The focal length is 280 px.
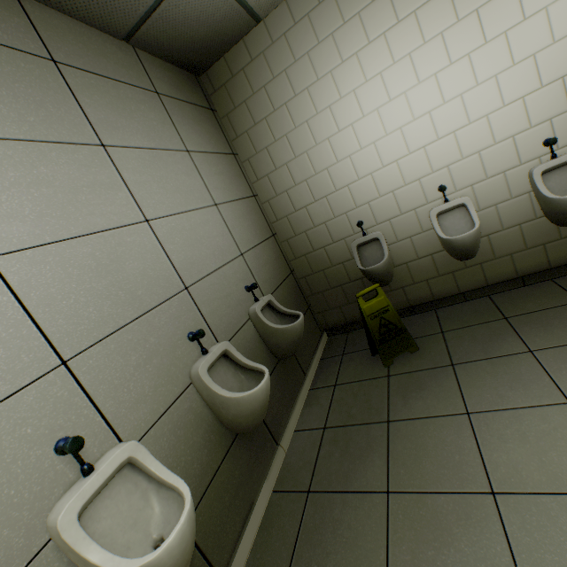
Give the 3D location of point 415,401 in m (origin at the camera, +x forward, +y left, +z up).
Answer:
(2.06, -0.96, -0.86)

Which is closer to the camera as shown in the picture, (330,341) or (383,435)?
(383,435)

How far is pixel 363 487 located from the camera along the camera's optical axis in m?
1.66

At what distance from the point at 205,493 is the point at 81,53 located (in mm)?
2709

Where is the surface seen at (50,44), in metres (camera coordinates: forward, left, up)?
(1.61, 1.32, 1.36)

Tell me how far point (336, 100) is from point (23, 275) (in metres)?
2.78

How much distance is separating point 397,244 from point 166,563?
291cm

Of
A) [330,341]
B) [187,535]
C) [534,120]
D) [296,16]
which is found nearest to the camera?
[187,535]

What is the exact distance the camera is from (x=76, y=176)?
1485 mm

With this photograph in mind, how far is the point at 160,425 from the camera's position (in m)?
1.44

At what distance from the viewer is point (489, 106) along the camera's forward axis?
2357 mm

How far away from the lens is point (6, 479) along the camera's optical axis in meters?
0.94

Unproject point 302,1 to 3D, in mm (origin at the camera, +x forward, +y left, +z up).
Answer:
(2512, -169, 2500)

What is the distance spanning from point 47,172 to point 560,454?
2.82 m

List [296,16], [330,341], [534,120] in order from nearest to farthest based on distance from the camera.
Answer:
[534,120]
[296,16]
[330,341]

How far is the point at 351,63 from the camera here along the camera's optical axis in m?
2.56

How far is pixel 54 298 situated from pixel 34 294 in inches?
2.7

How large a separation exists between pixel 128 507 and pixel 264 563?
87cm

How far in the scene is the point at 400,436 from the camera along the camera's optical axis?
1.86 m

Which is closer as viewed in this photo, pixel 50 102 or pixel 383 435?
pixel 50 102

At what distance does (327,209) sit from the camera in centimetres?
309

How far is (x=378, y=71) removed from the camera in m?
2.51

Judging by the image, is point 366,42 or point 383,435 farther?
point 366,42
